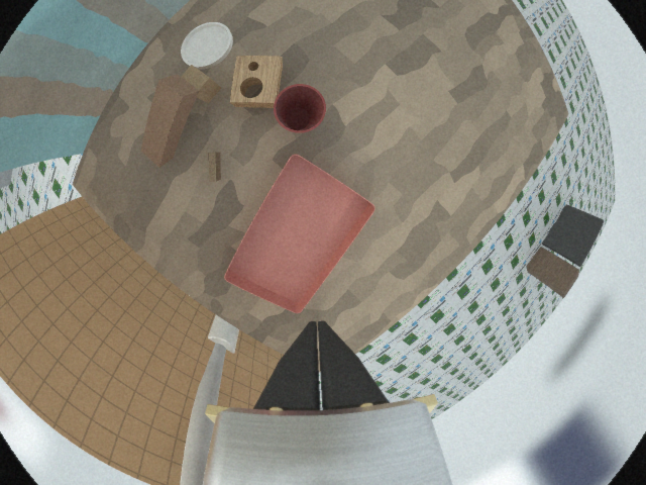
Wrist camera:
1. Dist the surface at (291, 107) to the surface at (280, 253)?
approx. 27.5 cm
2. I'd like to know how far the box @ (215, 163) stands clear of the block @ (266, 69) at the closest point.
approx. 8.6 cm
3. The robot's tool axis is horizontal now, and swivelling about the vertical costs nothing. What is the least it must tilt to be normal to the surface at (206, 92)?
approx. 0 deg
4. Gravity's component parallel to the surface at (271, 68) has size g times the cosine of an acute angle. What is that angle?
approx. 90 deg
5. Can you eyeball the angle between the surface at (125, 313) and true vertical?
approx. 0 deg
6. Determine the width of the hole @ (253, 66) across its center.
approx. 1.7 cm
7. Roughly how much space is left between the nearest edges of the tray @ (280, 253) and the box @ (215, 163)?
approx. 9.1 cm
